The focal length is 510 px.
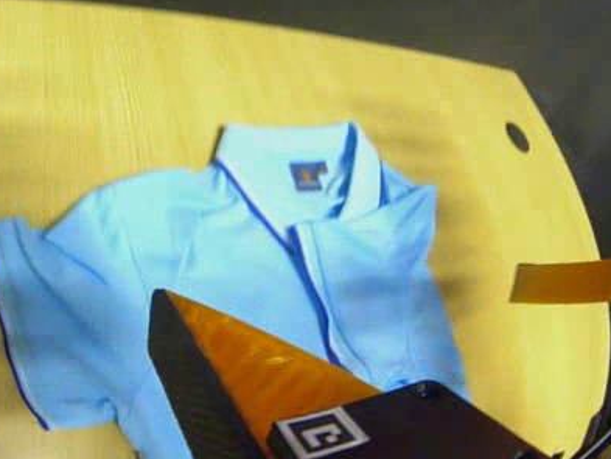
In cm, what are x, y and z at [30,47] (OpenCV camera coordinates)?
(-23.8, -18.4, 36.3)

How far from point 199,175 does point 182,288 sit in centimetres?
10.6

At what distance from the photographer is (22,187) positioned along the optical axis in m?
0.310

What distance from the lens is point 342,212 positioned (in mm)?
427

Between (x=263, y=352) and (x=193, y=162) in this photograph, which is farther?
(x=193, y=162)

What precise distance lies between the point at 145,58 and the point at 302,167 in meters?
0.189

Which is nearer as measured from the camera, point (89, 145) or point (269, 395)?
point (269, 395)

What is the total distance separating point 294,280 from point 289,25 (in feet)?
1.035

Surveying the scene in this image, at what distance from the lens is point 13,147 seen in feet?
1.044

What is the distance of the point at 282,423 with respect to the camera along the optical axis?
0.096m

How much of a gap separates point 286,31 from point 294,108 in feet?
0.423

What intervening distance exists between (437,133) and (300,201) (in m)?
0.267

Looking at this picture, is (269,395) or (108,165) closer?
(269,395)

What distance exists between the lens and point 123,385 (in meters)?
0.295

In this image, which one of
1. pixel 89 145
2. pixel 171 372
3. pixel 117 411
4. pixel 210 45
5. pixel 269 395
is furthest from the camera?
pixel 210 45

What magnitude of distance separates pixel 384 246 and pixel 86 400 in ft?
0.889

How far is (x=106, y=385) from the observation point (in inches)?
11.36

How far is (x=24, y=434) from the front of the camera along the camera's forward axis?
0.250 m

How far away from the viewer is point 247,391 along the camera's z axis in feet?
0.369

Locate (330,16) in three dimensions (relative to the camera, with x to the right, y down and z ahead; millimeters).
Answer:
(45, -250, 510)

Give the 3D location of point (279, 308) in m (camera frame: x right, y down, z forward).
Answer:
(-0.016, 0.065, 0.373)

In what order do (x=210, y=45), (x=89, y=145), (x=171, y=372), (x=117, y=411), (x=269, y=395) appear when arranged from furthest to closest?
(x=210, y=45), (x=89, y=145), (x=117, y=411), (x=171, y=372), (x=269, y=395)

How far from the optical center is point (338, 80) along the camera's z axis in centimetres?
54.0
